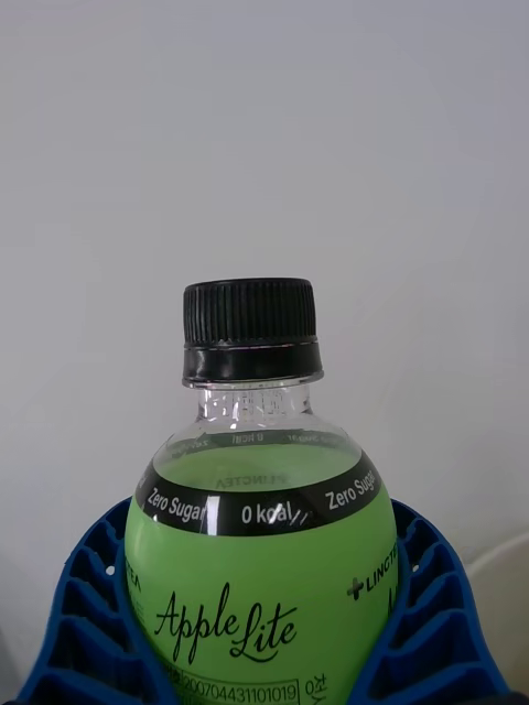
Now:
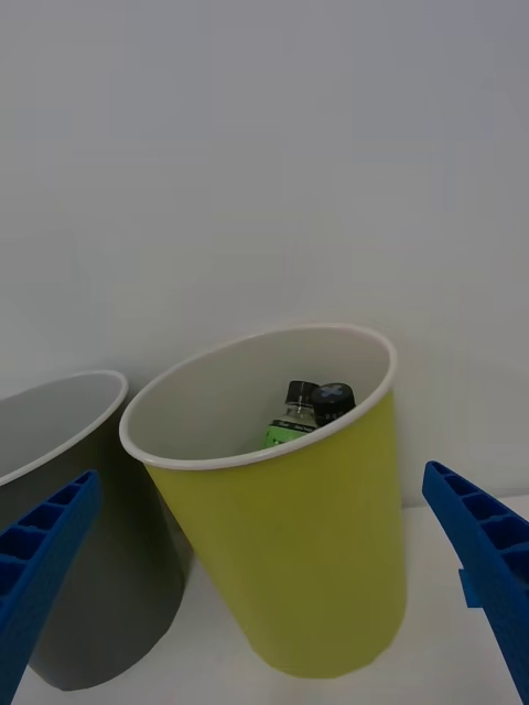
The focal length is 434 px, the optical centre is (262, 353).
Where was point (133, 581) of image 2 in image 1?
out of view
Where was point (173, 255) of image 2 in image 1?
[401, 441]
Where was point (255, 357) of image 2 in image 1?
out of view
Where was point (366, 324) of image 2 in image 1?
out of view
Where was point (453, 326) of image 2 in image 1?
out of view
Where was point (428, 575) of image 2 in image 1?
out of view
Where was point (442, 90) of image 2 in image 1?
out of view
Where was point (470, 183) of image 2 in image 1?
out of view
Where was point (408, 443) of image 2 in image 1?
out of view
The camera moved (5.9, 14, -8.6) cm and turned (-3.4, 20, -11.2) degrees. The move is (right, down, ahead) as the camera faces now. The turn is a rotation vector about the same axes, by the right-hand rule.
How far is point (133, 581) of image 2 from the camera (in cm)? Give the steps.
Same point in image 1: out of view, so can't triangulate
Estimated depth ≈ 37.4 cm
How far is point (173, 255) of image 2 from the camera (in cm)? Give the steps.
Same point in image 1: (401, 441)
Lens distortion: small
Corrected for the turn = (401, 441) rotated by (3.4, -20, 11.2) degrees = (229, 421)
Shift in y = 421 - 255 = 166 px
Pixels from centre = 421 - 353 = 68 px
Depth = (focal length × move down - pixels from centre × move ahead) / shift = (434 × 14 - 68 × (-8.6)) / 166 = (6076 - (-584.8)) / 166 = 6660.8 / 166 = 40.1 cm
